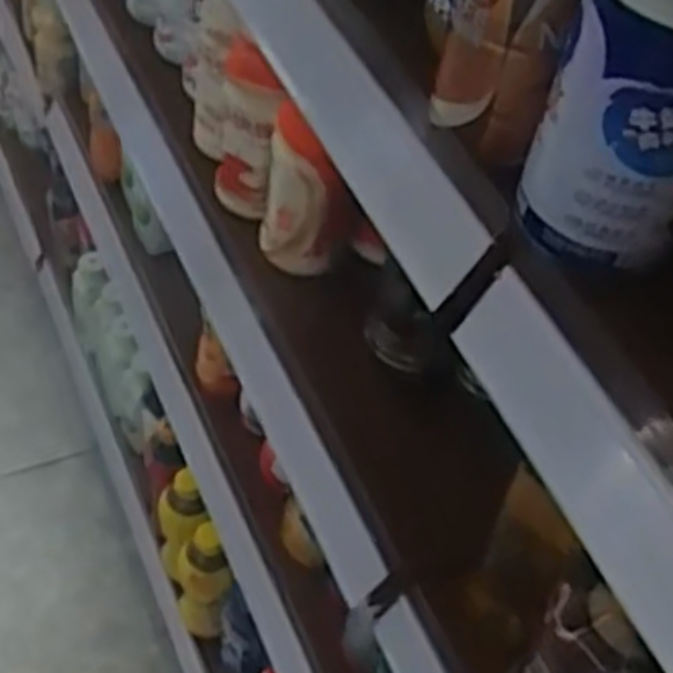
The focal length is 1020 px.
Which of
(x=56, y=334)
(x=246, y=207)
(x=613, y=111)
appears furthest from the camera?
(x=56, y=334)

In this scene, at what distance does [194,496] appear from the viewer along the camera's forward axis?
3.782ft

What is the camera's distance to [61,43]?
138.7cm

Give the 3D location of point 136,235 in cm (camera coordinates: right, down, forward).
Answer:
(-25.0, -12.6, 125.3)

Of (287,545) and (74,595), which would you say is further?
(74,595)

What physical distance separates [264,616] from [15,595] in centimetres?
56.1

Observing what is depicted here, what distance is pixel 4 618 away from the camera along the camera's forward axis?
1480 millimetres

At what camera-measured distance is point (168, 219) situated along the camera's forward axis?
3.891 ft

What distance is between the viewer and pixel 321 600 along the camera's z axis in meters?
0.97

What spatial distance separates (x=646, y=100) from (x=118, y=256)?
109.3 centimetres

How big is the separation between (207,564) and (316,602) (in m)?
0.20

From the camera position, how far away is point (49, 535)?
155.7 cm

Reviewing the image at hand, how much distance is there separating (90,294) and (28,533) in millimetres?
402

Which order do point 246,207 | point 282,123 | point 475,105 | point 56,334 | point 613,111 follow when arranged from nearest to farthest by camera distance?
1. point 613,111
2. point 475,105
3. point 282,123
4. point 246,207
5. point 56,334

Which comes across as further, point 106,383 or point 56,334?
point 56,334

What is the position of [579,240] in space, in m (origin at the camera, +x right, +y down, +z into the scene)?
(0.091, -0.036, 0.385)

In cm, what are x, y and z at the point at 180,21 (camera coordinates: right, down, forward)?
(-14.1, -28.3, 89.6)

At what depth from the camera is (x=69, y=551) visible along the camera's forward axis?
1.54 metres

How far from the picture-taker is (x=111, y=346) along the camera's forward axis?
1.36 metres

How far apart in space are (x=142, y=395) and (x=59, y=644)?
16.17 inches

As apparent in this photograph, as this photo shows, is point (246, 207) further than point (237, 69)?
Yes

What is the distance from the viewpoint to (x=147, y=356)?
51.13 inches

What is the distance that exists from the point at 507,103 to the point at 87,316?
1.14m
